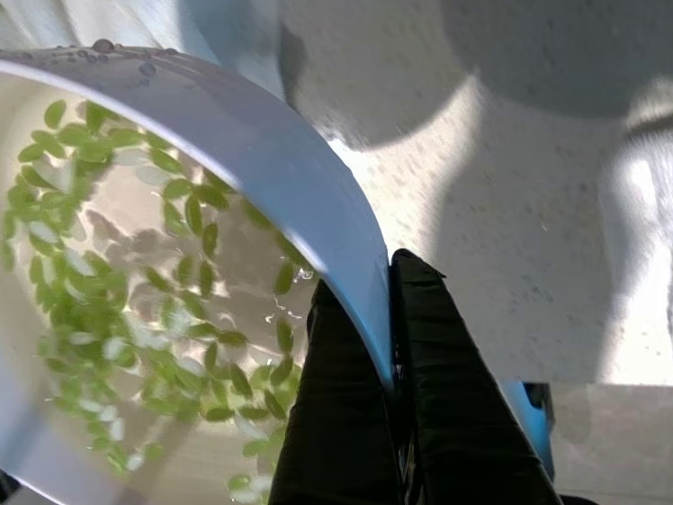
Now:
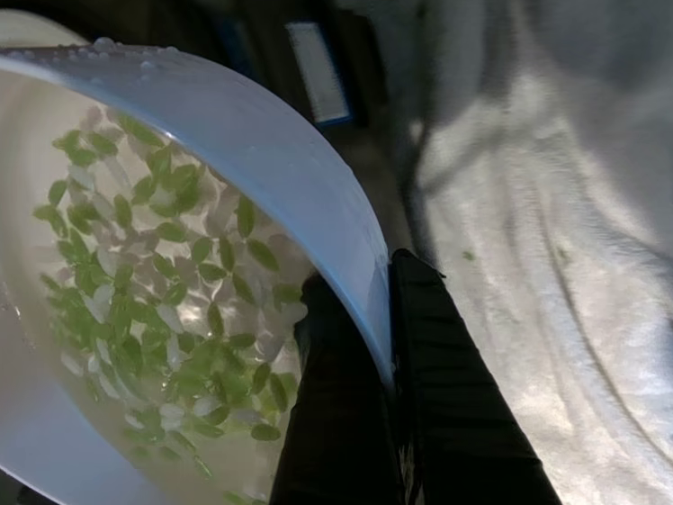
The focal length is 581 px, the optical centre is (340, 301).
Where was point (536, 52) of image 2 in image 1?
out of view
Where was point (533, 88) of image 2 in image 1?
out of view
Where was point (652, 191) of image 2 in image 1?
out of view
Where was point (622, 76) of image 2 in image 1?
out of view
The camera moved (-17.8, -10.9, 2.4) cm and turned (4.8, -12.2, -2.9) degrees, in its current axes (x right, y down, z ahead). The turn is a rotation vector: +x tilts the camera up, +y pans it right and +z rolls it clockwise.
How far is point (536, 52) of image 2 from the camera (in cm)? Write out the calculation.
In image 1: out of view, so can't triangulate
Depth: about 25.5 cm
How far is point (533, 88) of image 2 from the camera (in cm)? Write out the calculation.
In image 1: out of view, so can't triangulate
Depth: about 26.2 cm
